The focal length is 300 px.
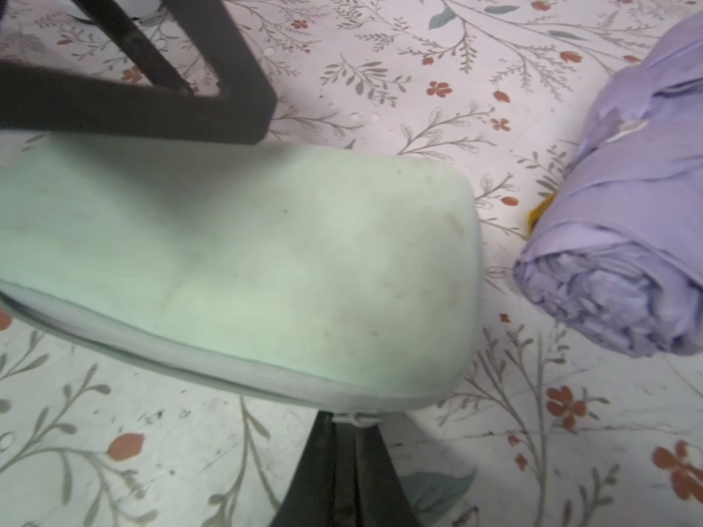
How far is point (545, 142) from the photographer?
0.555ft

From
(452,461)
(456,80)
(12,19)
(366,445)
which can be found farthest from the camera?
(12,19)

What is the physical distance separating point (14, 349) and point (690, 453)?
0.242m

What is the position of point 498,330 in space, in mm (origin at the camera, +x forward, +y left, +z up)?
(118, -58, -24)

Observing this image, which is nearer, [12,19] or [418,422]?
[418,422]

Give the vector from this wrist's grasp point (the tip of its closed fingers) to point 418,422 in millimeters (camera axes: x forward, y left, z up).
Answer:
(6, -25, -2)

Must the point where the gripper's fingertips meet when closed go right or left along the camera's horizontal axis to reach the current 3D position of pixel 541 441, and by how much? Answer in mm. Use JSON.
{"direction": "right", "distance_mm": 65}

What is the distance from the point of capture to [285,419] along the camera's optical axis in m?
0.102

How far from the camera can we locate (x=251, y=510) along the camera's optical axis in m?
0.090

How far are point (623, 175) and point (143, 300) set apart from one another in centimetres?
16.0

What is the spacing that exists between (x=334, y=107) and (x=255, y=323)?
143mm

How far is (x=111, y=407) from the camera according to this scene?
0.336 ft

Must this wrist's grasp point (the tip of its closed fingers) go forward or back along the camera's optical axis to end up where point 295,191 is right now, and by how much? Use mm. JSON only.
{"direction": "forward", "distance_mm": 22}

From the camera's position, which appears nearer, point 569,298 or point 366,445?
point 366,445

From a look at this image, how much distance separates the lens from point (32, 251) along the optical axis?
0.312 feet

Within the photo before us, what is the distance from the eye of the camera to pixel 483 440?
10.0cm

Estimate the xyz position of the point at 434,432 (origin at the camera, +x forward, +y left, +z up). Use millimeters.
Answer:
(101, -28, -53)

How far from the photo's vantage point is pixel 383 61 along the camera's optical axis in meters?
0.208

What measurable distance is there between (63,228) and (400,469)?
13.7cm

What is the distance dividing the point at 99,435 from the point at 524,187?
20.4 centimetres

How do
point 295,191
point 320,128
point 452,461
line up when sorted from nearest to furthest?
point 452,461, point 295,191, point 320,128

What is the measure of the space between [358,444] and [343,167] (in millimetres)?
100

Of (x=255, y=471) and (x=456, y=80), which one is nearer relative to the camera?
(x=255, y=471)

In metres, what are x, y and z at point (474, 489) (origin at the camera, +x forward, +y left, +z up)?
(0.094, -0.038, -0.066)

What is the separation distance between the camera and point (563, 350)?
0.377ft

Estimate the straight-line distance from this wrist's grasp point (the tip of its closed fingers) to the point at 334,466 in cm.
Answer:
1.7

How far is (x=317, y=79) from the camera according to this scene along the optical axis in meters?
0.197
